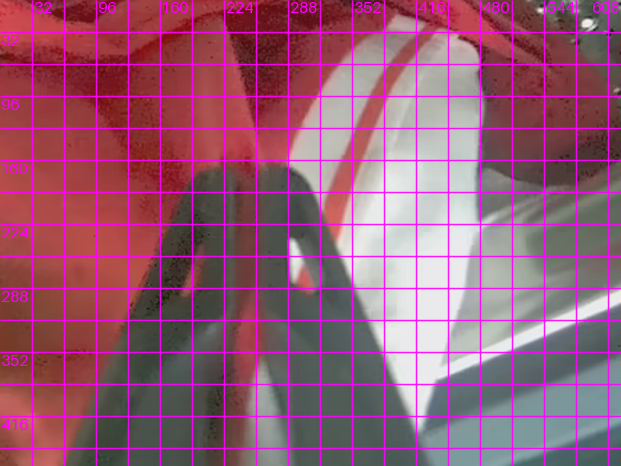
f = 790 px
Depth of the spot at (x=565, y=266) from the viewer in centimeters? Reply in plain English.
The spot at (x=565, y=266) sits 16 cm from the camera.
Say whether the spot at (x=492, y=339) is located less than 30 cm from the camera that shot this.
Yep.
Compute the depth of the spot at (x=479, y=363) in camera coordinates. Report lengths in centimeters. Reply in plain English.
In this image, the depth of the spot at (x=479, y=363) is roughly 16 cm.
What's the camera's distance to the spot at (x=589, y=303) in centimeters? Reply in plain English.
From the viewpoint of this photo, the spot at (x=589, y=303) is 16 cm away.
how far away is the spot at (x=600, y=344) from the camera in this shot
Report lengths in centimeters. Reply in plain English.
The spot at (x=600, y=344) has a depth from the camera of 16 cm.
